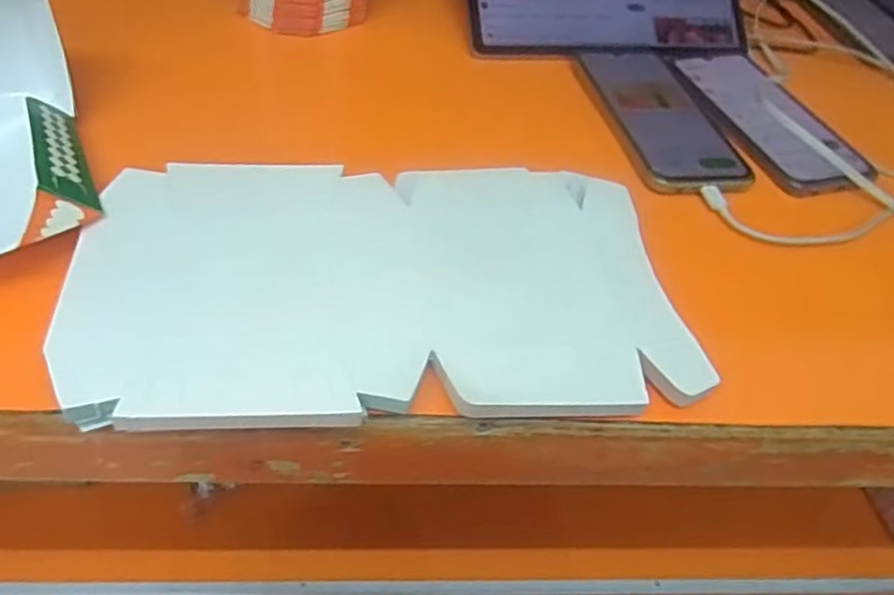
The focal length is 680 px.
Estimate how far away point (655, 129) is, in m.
0.51
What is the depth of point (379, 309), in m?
0.37
